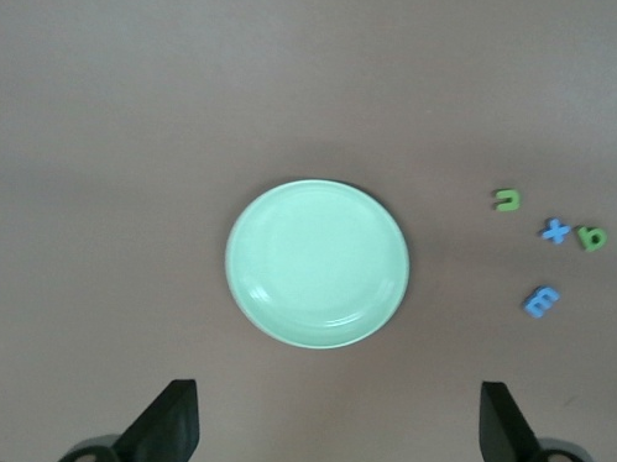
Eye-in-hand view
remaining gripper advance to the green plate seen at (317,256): 387 millimetres.
